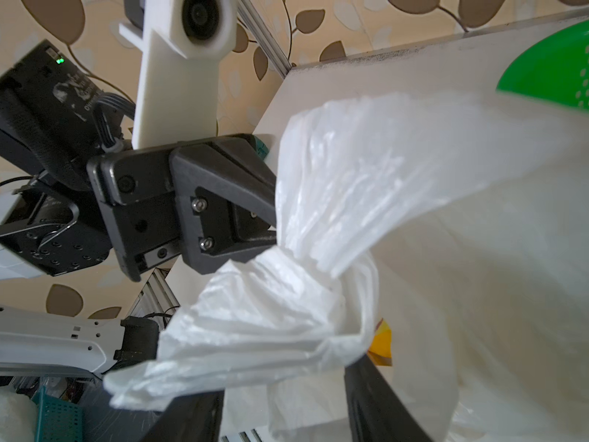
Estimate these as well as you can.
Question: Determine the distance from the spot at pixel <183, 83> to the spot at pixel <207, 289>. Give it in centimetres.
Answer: About 10.7cm.

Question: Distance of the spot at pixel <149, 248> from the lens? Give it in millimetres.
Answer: About 135mm.

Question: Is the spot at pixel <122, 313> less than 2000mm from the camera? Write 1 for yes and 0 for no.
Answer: 1

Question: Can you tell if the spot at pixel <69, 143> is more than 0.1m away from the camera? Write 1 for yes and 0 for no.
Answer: 1

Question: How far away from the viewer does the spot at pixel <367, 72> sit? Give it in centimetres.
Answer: About 56.5cm.

